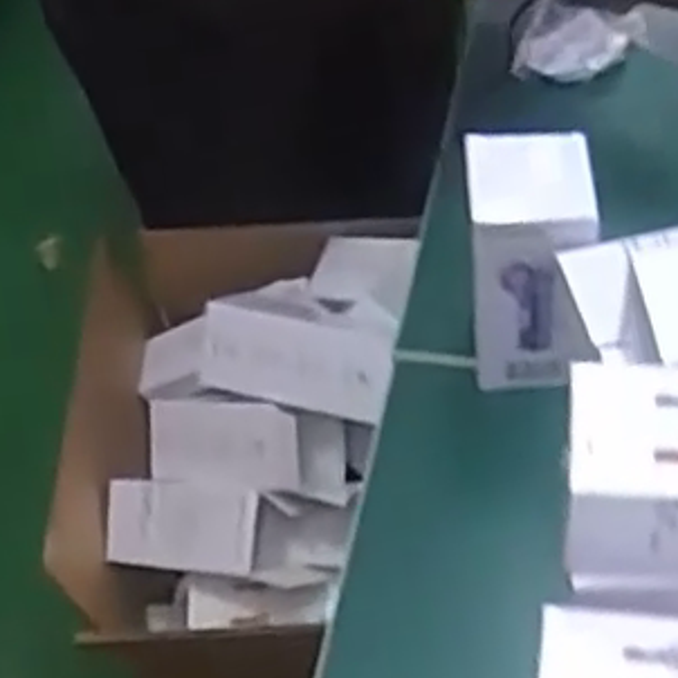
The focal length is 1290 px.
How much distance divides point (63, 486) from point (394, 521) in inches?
13.55

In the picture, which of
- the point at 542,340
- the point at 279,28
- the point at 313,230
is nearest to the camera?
the point at 542,340

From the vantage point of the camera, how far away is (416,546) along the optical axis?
0.84 meters

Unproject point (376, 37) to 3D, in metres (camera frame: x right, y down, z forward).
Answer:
(0.031, -0.243, 1.043)

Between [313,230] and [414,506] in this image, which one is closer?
[414,506]

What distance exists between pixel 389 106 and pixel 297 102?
80 mm

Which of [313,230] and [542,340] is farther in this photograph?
[313,230]

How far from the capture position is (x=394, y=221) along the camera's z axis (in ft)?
3.93

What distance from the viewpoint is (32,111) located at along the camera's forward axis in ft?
6.53

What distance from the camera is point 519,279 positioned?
2.536ft

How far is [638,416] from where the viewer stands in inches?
22.56

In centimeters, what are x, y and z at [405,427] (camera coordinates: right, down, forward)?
(4.6, 6.1, 88.1)

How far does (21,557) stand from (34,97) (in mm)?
720

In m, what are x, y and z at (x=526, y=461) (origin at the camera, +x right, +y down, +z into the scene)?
(0.124, 0.081, 0.846)

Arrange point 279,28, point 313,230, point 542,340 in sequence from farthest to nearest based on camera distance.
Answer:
point 313,230 → point 279,28 → point 542,340

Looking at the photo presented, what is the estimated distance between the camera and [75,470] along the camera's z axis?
3.628 ft

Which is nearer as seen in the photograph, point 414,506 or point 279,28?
point 414,506

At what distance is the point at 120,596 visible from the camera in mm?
1149

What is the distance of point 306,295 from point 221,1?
29.0cm

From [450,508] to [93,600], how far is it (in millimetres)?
361

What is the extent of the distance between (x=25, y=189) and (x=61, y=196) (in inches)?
2.33

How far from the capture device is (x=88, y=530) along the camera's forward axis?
1.11 metres

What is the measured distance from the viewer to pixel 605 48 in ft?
3.43
